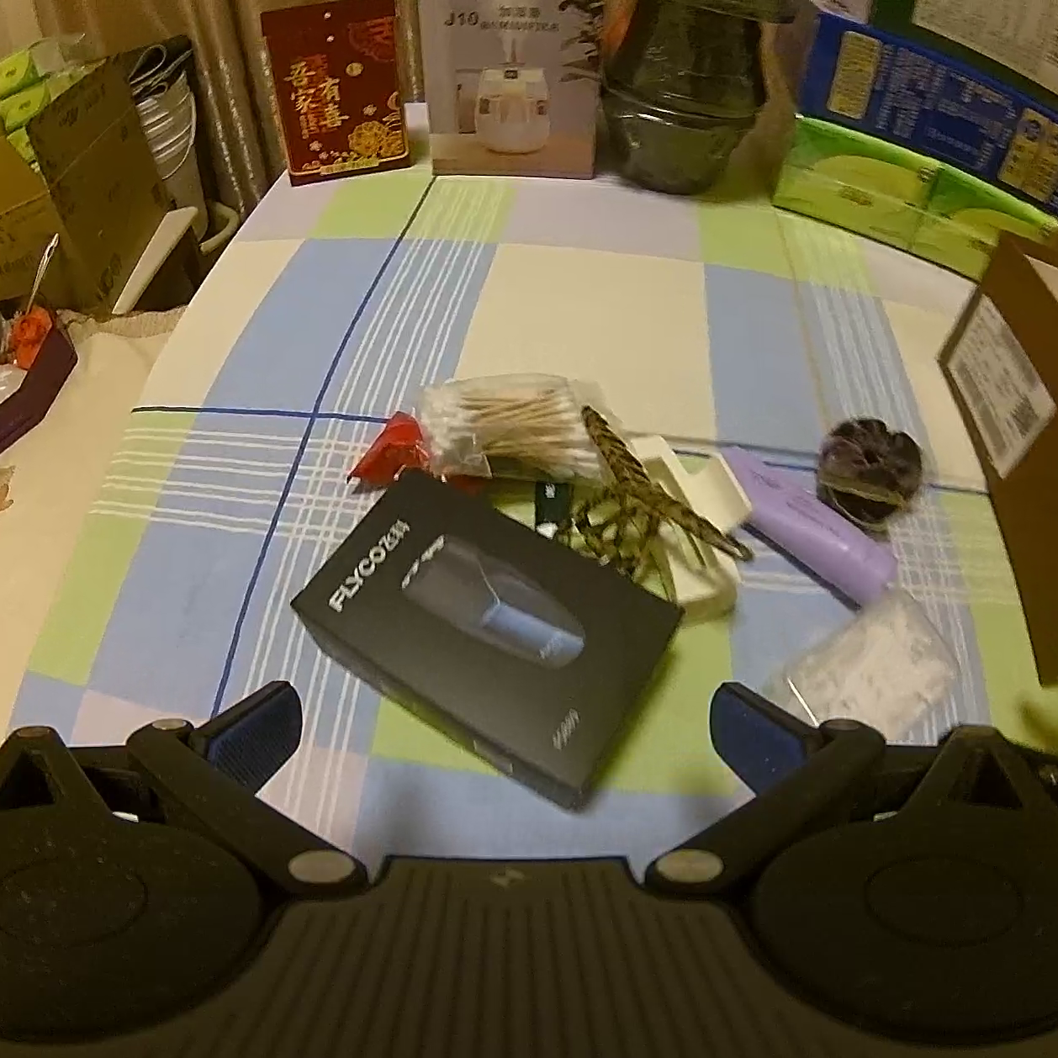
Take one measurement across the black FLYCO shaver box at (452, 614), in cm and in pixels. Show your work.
Real size ~ 12.2 cm
Edge pixels: (336, 550), (629, 711)
Size in the image = sqrt((629 - 336)**2 + (711 - 550)**2) = 334 px
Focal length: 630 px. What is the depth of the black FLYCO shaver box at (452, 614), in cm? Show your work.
Depth = focal length * real size / size in the image = 630 * 12.2 / 334 = 23.0 cm
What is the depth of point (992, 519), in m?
0.291
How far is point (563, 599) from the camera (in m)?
0.222
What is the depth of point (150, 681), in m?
0.247
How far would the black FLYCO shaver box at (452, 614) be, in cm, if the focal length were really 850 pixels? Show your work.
Depth = focal length * real size / size in the image = 850 * 12.2 / 334 = 31.0 cm
